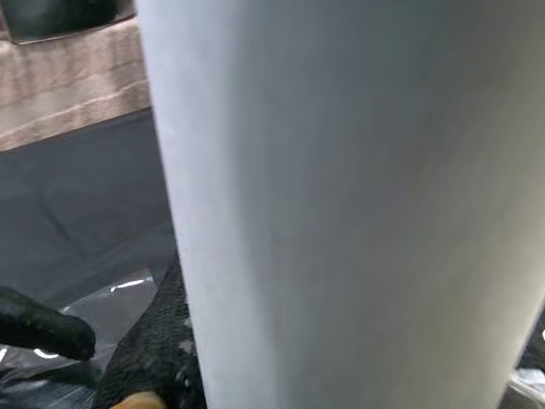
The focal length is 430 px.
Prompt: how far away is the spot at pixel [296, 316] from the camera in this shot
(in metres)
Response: Estimated at 0.053 metres.

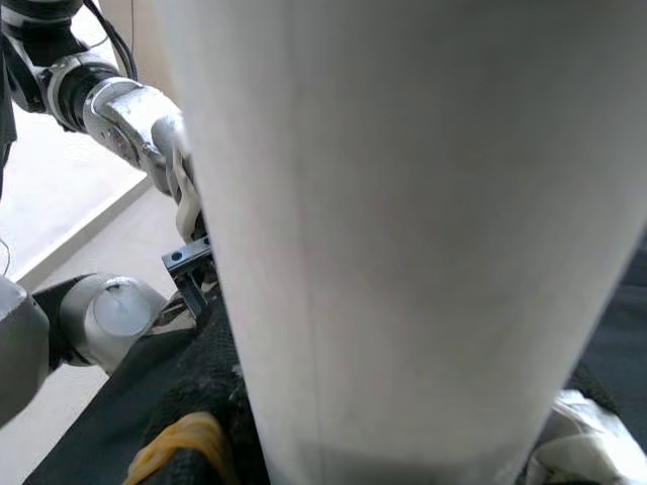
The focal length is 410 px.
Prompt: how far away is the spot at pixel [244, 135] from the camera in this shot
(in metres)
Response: Estimated at 0.045 metres.

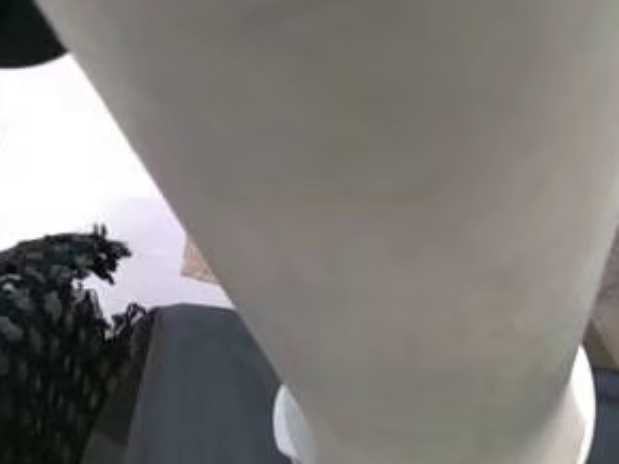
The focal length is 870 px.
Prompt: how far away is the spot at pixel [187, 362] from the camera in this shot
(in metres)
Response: Estimated at 0.362 metres.

